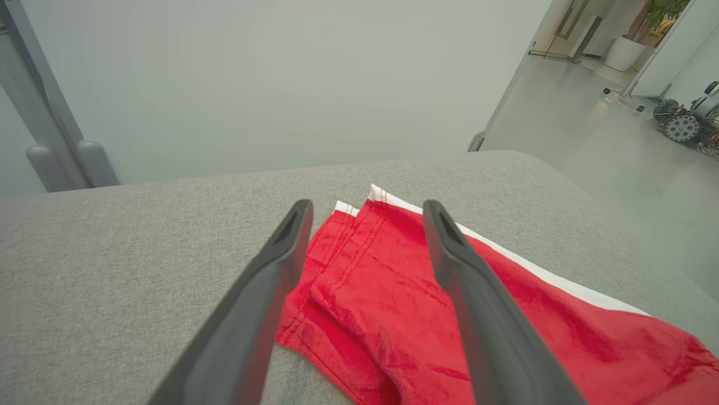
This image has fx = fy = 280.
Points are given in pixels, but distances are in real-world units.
Measure pixel <180, 213> to pixel <582, 312>, straight line.
Answer:
roughly 34cm
what is distance of pixel <384, 299> to the camera
Answer:
Depth: 20cm.
Relative to the camera, is pixel <531, 87> nearer than pixel <582, 312>? Reply YES or NO.
Answer:
NO
